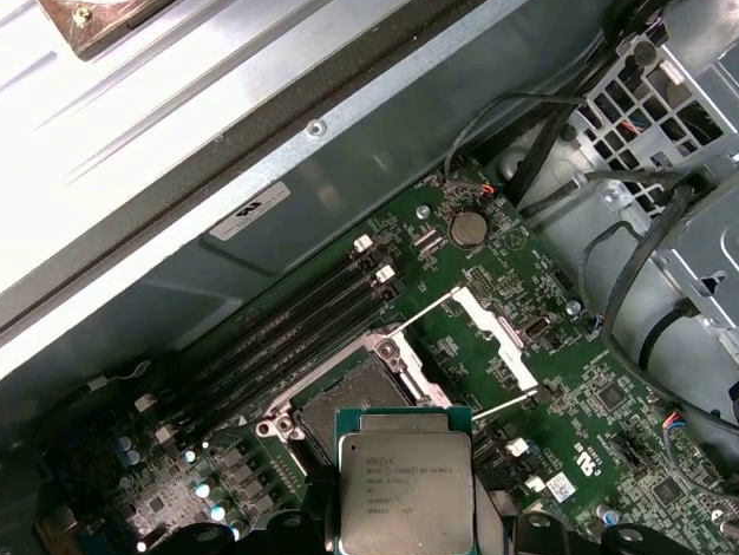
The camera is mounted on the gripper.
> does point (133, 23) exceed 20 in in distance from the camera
no
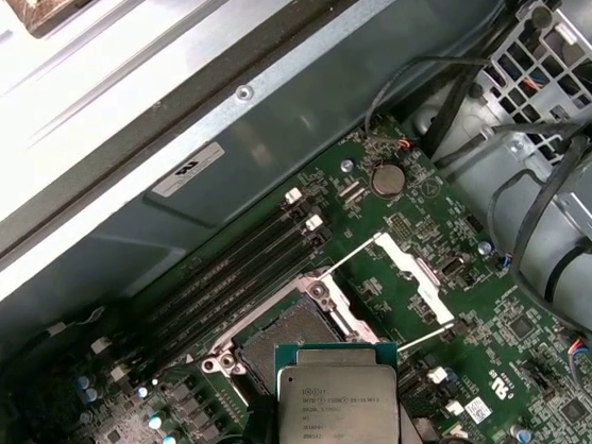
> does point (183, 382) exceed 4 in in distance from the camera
yes
